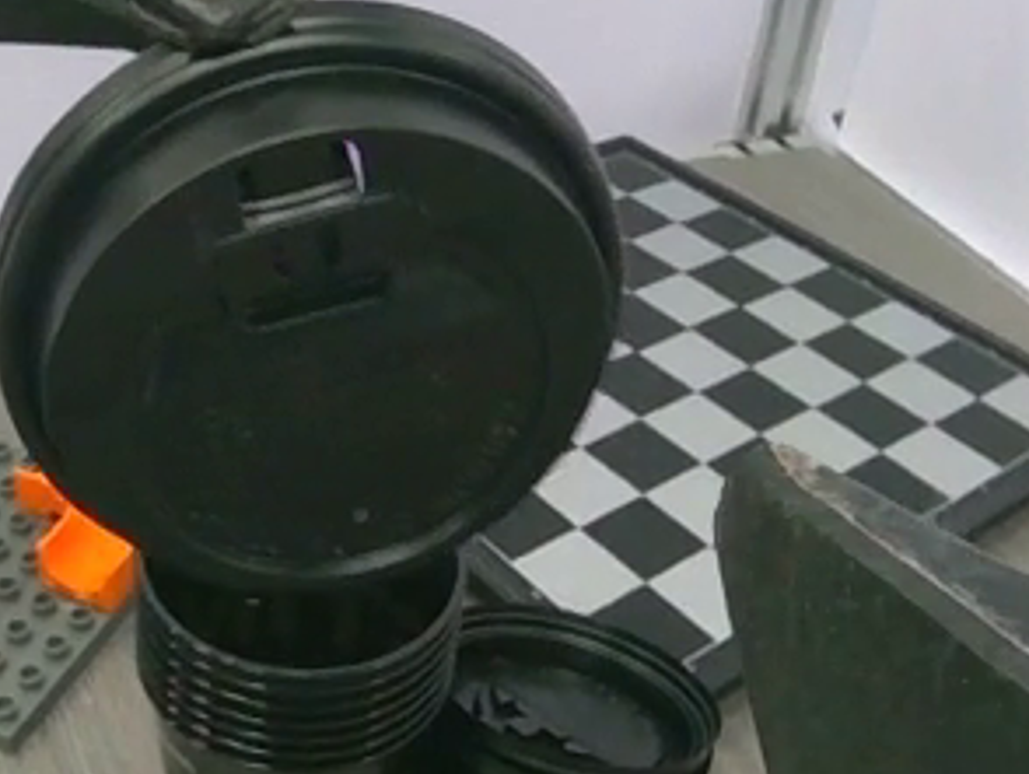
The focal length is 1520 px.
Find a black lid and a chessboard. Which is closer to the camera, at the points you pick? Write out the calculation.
Black lid: pixel (306, 243), depth ~ 18.8 cm
Chessboard: pixel (782, 348), depth ~ 69.5 cm
Compare the depths: 18.8 < 69.5
Answer: black lid
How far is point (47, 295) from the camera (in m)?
0.196
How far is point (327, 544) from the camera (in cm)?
22.2
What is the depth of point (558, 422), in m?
0.215
